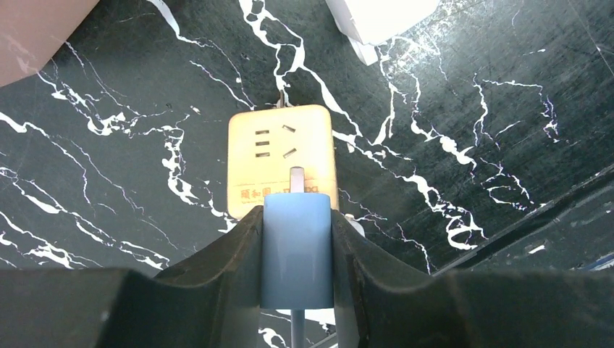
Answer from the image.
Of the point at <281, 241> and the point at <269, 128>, the point at <281, 241> is higher.
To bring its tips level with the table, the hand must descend 8.2 centimetres.
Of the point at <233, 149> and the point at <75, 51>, the point at <75, 51> is lower.
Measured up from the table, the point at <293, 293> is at 12.6 centimetres.
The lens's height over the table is 20.4 centimetres.
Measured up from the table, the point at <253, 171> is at 6.3 centimetres.
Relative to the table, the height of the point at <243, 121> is 4.7 centimetres.
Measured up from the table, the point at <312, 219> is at 10.7 centimetres.
